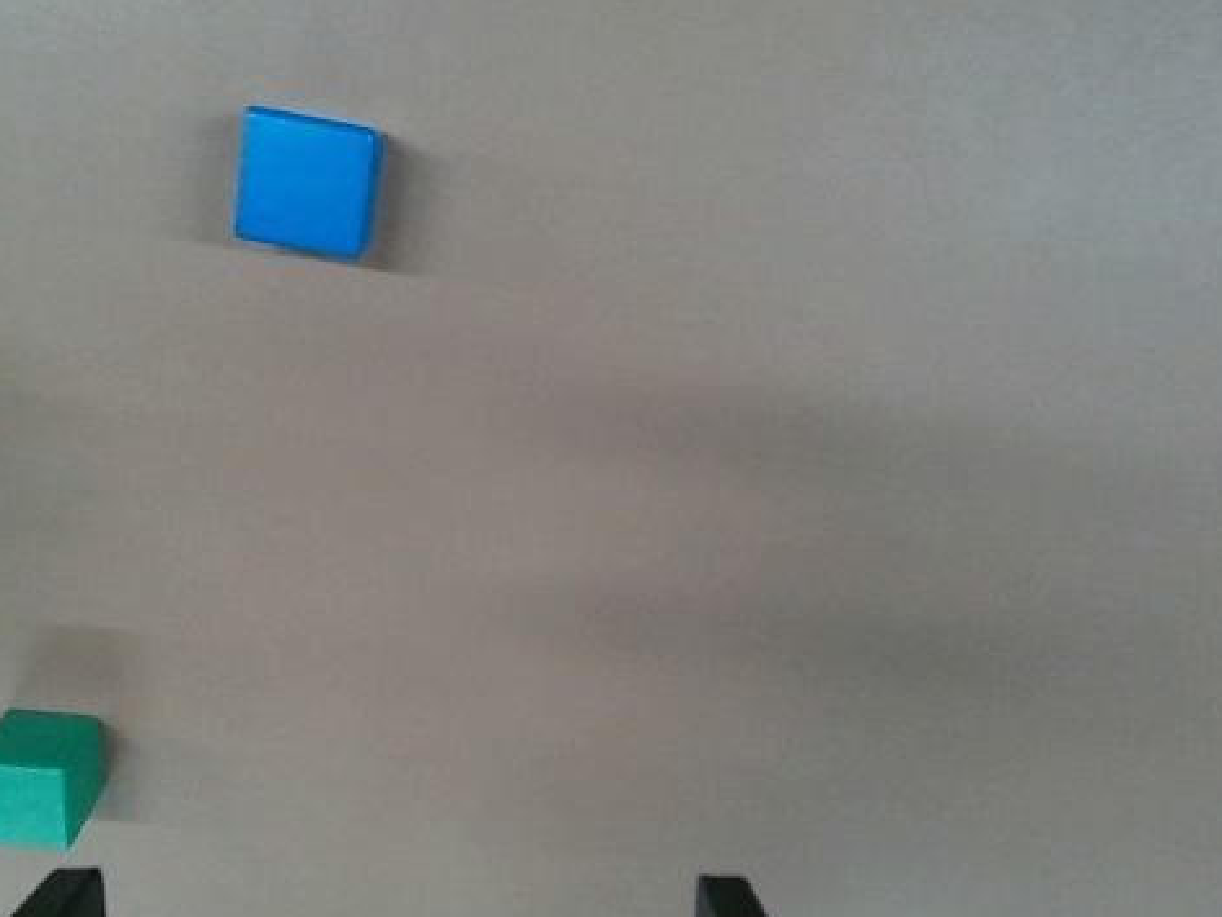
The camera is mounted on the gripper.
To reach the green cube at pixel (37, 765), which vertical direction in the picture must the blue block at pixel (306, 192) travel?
down
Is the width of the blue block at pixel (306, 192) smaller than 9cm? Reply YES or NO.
YES.
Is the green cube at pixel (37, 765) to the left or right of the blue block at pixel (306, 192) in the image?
left
